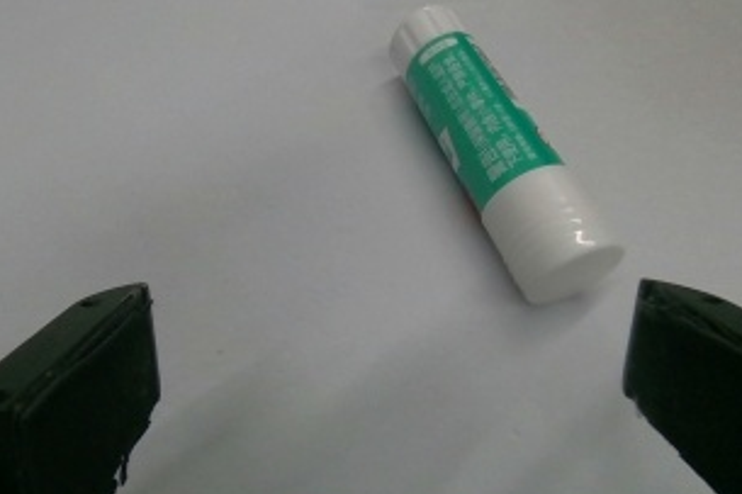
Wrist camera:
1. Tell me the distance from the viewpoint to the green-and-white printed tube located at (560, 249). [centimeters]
Roughly 12.3 centimeters
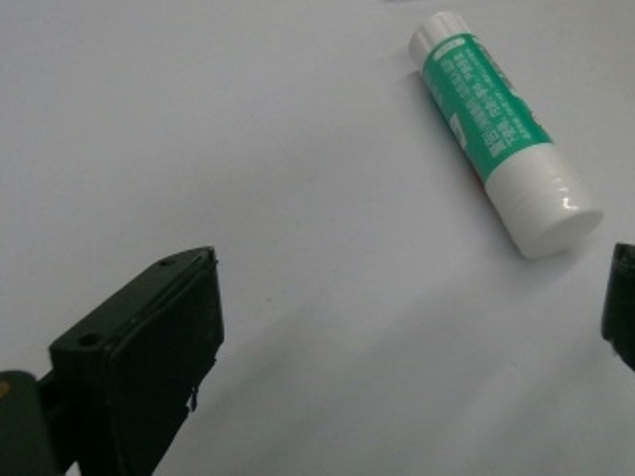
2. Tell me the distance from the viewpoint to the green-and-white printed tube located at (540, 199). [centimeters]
Roughly 12.3 centimeters
